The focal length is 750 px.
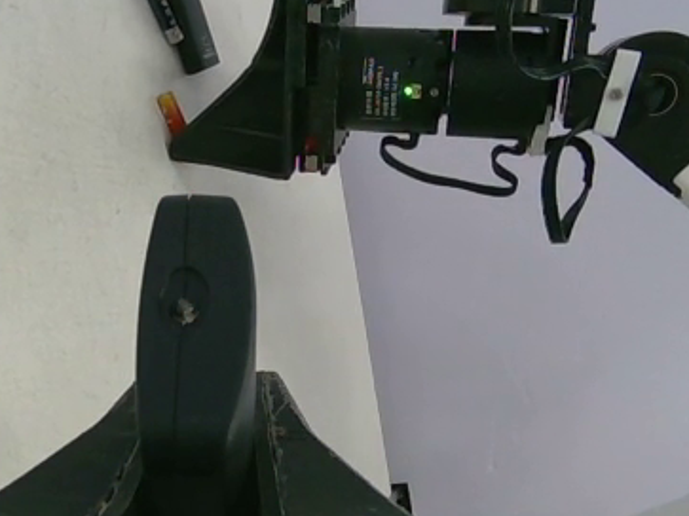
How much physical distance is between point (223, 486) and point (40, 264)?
0.26m

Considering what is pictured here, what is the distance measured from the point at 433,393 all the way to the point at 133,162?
0.51 metres

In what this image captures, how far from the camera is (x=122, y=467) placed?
3.49 inches

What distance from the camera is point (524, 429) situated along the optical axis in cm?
79.0

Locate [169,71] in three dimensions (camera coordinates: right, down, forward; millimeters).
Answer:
(-110, -118, 466)

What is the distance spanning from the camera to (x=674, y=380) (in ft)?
2.47

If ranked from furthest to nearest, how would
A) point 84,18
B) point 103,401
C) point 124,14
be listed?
point 124,14
point 84,18
point 103,401

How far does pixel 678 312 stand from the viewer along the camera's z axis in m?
0.76

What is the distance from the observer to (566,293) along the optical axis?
2.572 feet

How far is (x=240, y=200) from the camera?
538 mm

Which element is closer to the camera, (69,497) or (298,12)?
(69,497)

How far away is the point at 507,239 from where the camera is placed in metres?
0.80

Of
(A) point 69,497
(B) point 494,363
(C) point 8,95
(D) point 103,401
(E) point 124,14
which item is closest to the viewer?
(A) point 69,497

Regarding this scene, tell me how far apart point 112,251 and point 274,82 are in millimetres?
128

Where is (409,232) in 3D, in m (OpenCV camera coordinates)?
(0.068, -0.027, 0.831)

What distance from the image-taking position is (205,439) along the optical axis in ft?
0.27

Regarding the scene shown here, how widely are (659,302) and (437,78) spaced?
45.9 cm

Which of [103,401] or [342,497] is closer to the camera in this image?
[342,497]

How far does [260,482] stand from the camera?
0.09 metres

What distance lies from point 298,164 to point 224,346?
34.7 cm

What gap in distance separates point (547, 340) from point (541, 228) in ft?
0.37

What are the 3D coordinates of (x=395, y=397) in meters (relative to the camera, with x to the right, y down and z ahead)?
(0.055, 0.153, 0.828)

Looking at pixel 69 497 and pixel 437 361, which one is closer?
pixel 69 497
